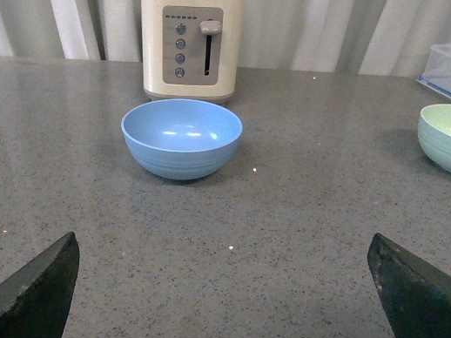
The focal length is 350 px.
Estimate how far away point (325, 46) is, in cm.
74.0
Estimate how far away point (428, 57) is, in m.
0.749
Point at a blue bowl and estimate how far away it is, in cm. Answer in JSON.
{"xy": [181, 138], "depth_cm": 45.6}
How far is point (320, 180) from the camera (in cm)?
40.4
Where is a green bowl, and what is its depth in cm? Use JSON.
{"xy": [445, 137], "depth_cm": 39.7}
